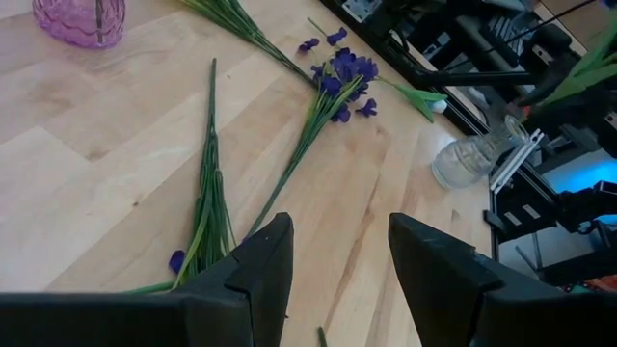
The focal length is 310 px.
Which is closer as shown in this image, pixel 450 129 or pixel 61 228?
pixel 61 228

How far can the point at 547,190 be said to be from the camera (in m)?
0.708

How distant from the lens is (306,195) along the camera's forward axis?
34.1cm

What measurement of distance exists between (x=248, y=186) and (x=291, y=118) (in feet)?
0.408

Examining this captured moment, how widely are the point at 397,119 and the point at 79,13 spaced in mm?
444

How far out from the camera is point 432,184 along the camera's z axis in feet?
1.621

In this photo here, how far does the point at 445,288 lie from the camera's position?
0.069 m

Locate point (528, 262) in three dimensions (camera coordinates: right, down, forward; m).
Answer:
(1.596, 0.629, 2.269)

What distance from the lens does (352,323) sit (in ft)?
0.961

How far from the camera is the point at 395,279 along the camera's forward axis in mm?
351

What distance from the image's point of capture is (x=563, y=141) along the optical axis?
2518mm

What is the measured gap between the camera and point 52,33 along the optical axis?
0.270m

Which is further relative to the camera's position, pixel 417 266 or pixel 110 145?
pixel 110 145

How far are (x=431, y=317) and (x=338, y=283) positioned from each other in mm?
241

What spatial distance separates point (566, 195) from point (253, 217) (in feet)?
2.519

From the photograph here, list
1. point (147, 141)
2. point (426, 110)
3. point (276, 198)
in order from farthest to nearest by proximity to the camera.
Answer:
1. point (426, 110)
2. point (276, 198)
3. point (147, 141)

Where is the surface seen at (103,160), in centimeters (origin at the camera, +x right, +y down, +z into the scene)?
(-16.4, -1.3, 24.5)
